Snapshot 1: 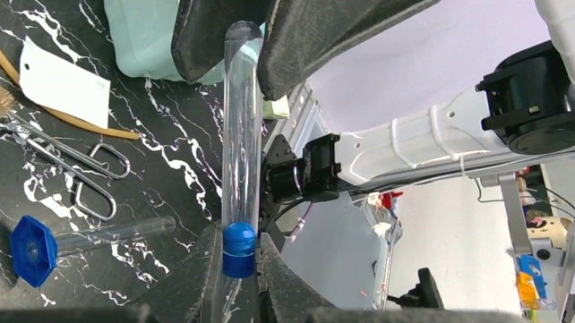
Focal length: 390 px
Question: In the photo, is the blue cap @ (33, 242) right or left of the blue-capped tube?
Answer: left

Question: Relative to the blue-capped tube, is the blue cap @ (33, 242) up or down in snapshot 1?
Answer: down

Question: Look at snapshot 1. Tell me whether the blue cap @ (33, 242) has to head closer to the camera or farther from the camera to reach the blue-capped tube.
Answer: closer

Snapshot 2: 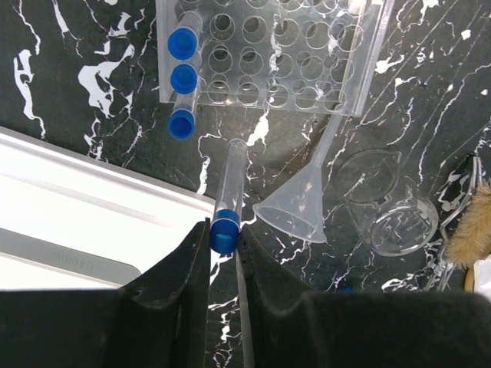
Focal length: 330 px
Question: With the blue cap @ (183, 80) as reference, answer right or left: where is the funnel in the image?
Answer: right

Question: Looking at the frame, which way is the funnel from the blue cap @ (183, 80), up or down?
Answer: down

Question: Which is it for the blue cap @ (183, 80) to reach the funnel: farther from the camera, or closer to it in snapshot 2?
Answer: farther

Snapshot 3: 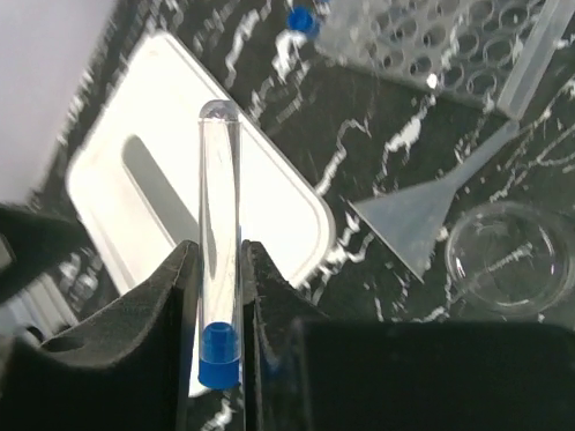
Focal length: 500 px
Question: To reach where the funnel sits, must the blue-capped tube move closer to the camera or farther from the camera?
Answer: farther

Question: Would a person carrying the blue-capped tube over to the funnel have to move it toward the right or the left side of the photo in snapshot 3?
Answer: right

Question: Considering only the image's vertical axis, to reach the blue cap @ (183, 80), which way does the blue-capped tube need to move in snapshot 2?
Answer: up

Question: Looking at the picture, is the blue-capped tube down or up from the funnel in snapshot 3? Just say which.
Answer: down

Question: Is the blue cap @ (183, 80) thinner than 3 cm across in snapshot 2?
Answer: Yes

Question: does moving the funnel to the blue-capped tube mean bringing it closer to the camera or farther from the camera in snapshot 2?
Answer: closer

